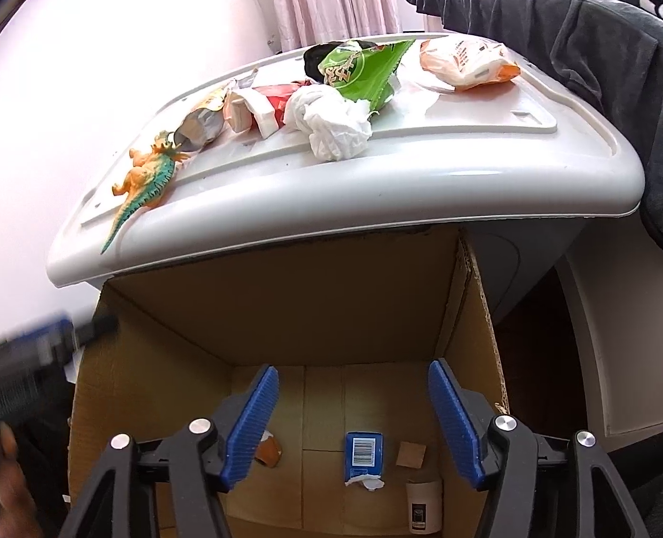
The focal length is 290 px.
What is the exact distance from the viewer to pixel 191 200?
0.182m

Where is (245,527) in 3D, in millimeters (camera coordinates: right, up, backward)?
(-141, -380, -297)

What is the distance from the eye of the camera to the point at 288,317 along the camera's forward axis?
0.297 meters

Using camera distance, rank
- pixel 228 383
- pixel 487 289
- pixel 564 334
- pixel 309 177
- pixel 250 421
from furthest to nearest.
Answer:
pixel 228 383 > pixel 564 334 > pixel 487 289 > pixel 309 177 > pixel 250 421

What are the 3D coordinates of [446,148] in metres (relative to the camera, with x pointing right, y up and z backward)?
(0.069, 0.075, -0.160)

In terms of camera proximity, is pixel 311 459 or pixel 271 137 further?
pixel 311 459

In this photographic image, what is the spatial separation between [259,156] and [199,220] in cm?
6.8

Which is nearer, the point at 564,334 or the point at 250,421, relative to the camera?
the point at 250,421

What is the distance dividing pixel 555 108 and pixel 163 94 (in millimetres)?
1084

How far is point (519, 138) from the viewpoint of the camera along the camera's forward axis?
15.7 centimetres

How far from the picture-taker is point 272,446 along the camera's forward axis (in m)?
0.373

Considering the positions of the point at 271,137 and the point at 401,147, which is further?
the point at 271,137

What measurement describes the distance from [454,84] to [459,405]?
0.241 metres

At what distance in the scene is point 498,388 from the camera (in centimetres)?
12.4

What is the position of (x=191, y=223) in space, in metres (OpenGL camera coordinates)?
(-0.090, 0.031, -0.172)

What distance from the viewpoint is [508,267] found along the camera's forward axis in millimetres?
232

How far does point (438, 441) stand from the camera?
1.100 ft

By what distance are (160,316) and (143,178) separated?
192mm

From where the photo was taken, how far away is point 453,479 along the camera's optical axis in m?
0.236

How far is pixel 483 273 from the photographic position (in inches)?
9.48

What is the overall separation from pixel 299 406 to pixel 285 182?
1.219ft

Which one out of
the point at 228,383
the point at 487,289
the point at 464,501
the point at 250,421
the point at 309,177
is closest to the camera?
the point at 250,421

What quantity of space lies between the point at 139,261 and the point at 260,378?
157 millimetres
